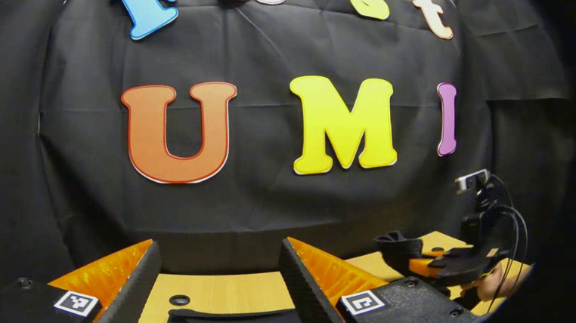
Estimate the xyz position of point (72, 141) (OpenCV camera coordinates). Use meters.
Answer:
(-0.548, -0.051, 0.438)

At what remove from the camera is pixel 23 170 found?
334 mm

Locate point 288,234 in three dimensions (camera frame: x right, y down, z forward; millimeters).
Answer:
(9, 225, 637)

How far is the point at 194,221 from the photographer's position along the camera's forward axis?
57.3 cm

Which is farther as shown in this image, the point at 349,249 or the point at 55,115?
the point at 349,249

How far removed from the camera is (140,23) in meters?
0.474

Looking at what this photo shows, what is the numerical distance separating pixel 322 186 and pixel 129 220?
530 millimetres

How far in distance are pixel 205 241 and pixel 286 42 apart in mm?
662

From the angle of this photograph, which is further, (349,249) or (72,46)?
(349,249)

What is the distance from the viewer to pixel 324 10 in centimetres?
64.0

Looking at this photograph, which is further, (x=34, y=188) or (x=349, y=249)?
(x=349, y=249)

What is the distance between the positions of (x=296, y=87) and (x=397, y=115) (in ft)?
1.110

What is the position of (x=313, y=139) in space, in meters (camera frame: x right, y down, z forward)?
(0.067, -0.062, 0.630)

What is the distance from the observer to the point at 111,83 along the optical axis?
1.550 ft

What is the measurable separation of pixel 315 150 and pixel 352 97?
0.205 m

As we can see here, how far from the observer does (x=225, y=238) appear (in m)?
0.598

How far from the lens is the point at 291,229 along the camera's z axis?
2.087 ft

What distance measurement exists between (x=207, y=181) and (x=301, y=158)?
0.249 m

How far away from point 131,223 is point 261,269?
1.301 ft

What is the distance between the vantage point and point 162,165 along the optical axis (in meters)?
0.542

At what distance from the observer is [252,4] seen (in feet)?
1.854
